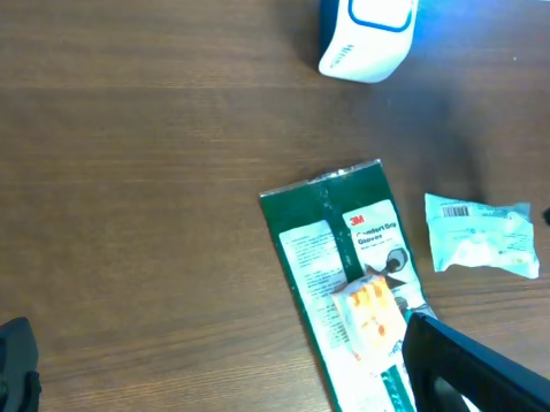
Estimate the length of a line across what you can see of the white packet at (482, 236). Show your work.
Real span ≈ 10.8 cm
Opposite edges: (429, 232), (532, 240)
Span in pixels = √((532 − 429)² + (240 − 232)²) = 103 px
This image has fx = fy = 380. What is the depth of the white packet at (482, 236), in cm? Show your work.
Depth = focal length × real span ÷ span in pixels = 380 × 10.8 ÷ 103 = 39.8 cm
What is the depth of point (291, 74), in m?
0.428
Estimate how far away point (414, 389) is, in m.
0.090
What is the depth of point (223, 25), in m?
0.424
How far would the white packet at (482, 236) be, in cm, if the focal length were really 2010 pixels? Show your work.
Depth = focal length × real span ÷ span in pixels = 2010 × 10.8 ÷ 103 = 210.8 cm
